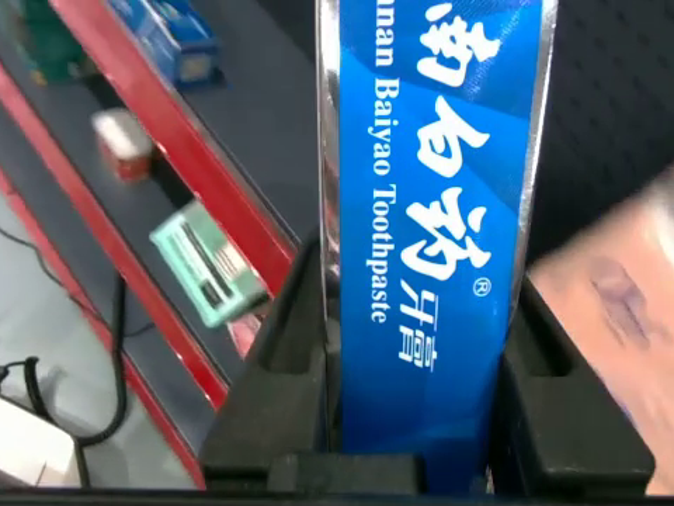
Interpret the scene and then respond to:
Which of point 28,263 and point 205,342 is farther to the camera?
point 28,263

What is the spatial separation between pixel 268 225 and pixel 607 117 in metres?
0.340

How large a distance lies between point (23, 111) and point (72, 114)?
74 mm

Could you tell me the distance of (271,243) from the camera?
0.336 m

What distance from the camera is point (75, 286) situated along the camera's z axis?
1.060 m

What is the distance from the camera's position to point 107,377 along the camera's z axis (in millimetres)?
1069

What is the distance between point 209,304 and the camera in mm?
702

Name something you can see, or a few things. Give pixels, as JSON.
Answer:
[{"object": "long blue toothpaste box", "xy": [433, 183]}]

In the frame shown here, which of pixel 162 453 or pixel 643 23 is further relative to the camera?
pixel 162 453

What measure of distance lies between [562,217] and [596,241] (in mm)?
191

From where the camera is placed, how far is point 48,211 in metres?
1.101

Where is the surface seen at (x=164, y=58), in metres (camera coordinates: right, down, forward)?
(-0.132, -0.149, 0.358)

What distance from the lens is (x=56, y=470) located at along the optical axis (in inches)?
33.07

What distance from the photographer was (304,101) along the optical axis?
0.416 m

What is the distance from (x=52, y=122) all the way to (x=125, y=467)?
0.733 meters

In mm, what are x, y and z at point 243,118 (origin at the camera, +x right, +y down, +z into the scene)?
(-77, -109, 380)

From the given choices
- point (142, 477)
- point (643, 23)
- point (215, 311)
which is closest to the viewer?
point (643, 23)

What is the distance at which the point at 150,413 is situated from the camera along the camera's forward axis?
1.003m
